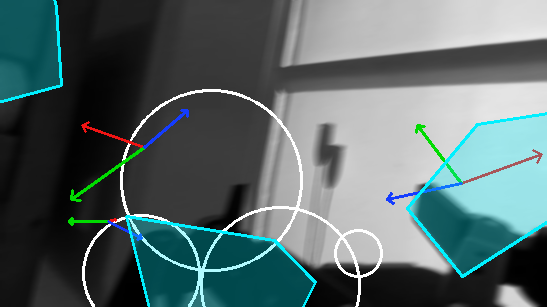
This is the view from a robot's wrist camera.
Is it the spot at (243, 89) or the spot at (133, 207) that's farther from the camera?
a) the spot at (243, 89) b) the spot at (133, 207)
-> b
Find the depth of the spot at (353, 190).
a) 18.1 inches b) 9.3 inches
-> b
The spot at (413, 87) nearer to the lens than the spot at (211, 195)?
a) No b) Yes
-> b
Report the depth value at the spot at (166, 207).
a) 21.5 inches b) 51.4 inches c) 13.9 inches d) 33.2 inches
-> c
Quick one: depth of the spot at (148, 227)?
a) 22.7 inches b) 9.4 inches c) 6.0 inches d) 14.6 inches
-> d
